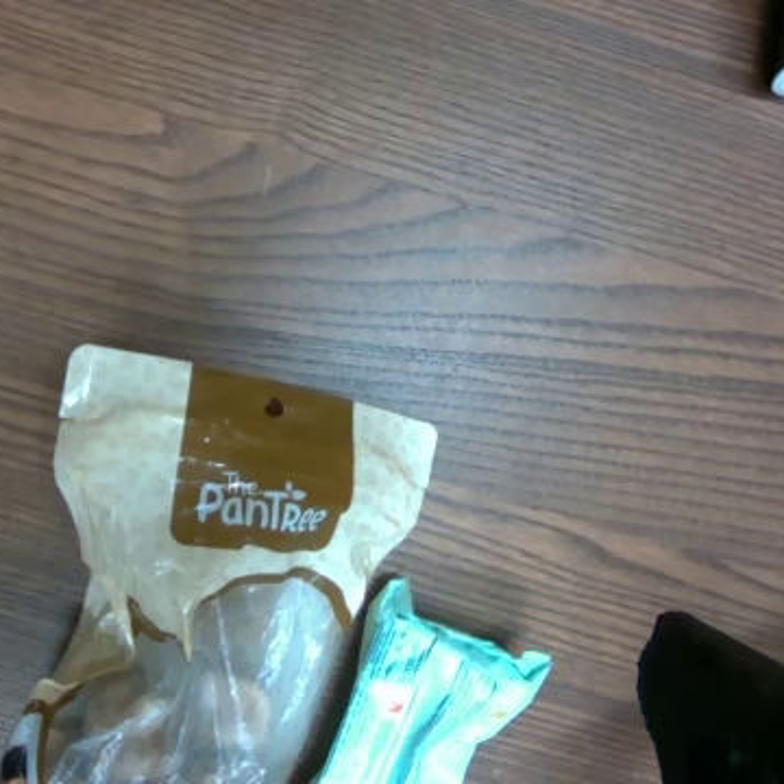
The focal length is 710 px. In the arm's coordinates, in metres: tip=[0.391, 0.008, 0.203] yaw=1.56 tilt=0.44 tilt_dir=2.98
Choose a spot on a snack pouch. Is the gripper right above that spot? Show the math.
Snack pouch: at (242, 480)
Where the gripper would land: (265, 480)
Gap right in the picture ~ -0.008 m
Gap up in the picture ~ 0.000 m
Picture right, in the arm's axes = (cos(yaw), sin(yaw)) = (cos(1.56), sin(1.56)) = (0.011, 1.000)
Picture up, in the arm's axes = (-sin(yaw), cos(yaw)) = (-1.000, 0.011)
Move = gap right * picture right + gap up * picture up = -0.008 * (0.011, 1.000) + 0.000 * (-1.000, 0.011) = (0.000, -0.008) m
New position = tip + move = (0.391, 0.008) + (0.000, -0.008) = (0.391, 0.000) m
Length of the move = sqrt(0.000**2 + (-0.008)**2) = 0.008 m
Lined up (within 0.02 m)? 0.008 < 0.02, so yes
